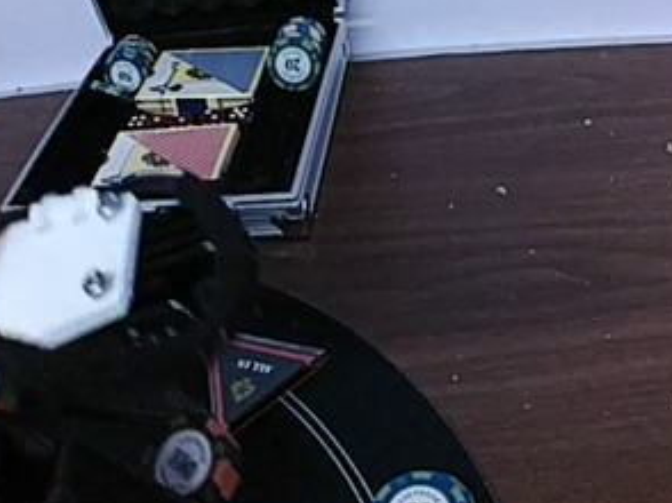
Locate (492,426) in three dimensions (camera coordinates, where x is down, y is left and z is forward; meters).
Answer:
(0.080, -0.069, 0.341)

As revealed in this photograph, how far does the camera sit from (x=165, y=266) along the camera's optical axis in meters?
0.18

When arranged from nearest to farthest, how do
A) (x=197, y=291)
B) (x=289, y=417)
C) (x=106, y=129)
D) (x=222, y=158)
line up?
(x=197, y=291)
(x=289, y=417)
(x=222, y=158)
(x=106, y=129)

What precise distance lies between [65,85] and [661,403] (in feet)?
1.83

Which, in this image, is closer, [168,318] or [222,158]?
[168,318]

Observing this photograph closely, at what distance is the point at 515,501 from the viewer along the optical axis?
0.31 metres

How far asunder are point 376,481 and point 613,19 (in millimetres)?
410

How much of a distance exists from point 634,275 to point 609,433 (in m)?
0.10

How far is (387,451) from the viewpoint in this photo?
34.0 centimetres

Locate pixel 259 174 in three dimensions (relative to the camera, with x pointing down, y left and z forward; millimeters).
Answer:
(-45, 46, 467)

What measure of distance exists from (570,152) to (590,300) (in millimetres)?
123

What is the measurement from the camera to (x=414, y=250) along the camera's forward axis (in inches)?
16.94

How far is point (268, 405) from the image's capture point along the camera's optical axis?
1.216 feet

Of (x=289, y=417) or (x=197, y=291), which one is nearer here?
(x=197, y=291)

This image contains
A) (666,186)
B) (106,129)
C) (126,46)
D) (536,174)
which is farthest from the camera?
(126,46)

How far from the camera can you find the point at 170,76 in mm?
563

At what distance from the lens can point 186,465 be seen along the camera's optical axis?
27.1 cm

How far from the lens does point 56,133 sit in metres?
0.53

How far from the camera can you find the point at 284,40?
21.44 inches

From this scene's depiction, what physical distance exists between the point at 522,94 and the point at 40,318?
40.8cm

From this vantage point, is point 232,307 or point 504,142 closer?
point 232,307

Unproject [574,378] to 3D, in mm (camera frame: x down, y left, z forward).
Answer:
(61, -110, 350)

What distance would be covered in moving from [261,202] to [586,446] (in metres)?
0.22
